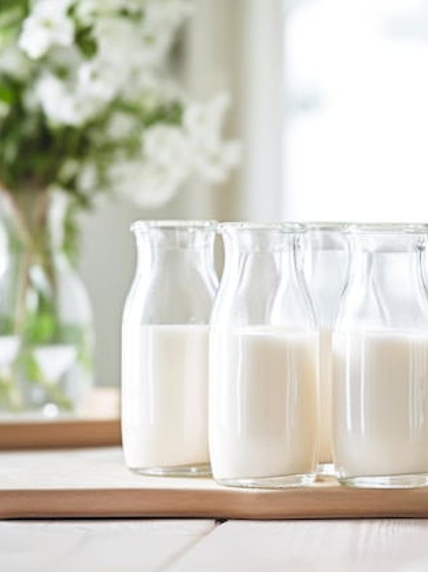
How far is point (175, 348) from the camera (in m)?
1.150
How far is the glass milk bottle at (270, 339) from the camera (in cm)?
107.9
